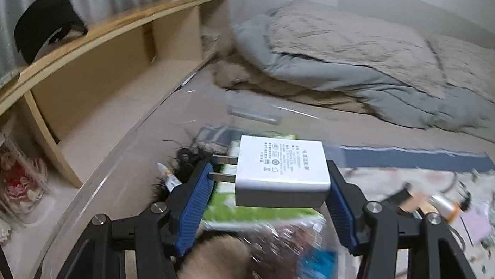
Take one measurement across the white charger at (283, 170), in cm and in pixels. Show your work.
Physical size ≈ 3.6 cm
Edge pixels: (281, 207), (285, 139)
Apparent size = √((285 − 281)² + (207 − 139)²) = 68 px
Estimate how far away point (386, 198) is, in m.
0.373
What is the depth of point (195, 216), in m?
0.083
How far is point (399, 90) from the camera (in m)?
0.620
